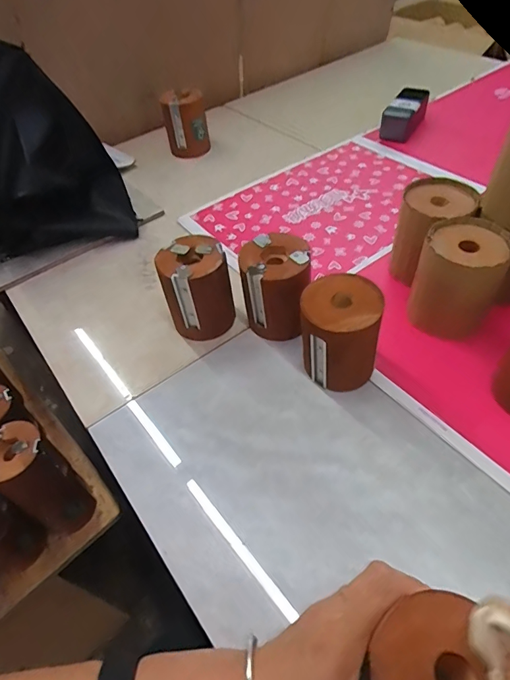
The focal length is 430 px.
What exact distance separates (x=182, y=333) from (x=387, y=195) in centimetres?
42.5

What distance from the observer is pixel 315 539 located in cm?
36.4

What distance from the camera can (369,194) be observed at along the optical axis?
0.717m

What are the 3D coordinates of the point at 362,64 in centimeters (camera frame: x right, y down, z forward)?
(25.1, -64.1, 100.5)

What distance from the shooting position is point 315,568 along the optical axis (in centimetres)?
34.9

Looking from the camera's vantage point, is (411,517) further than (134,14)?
No

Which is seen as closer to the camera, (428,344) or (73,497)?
(428,344)

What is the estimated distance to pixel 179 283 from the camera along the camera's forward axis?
0.467 m

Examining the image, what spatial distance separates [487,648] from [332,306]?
0.901ft

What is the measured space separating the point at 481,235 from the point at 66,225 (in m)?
0.558

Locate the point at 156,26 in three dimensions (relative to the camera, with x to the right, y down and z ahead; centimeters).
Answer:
(-20.0, -63.6, 87.3)

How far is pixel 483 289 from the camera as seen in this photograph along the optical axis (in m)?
0.440

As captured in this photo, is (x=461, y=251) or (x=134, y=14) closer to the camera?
(x=461, y=251)

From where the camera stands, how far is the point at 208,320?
518mm

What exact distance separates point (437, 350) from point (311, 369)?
144 millimetres

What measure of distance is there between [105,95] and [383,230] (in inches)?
23.47

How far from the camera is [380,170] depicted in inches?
30.36

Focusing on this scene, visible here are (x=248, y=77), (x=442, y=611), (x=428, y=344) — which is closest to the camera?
(x=442, y=611)

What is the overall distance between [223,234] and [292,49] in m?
0.740

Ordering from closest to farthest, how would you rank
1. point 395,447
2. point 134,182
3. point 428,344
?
point 395,447
point 428,344
point 134,182

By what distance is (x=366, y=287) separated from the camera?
418 mm

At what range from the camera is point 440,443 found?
0.415 metres

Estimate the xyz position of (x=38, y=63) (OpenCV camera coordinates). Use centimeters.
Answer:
(-32.3, -41.3, 64.4)
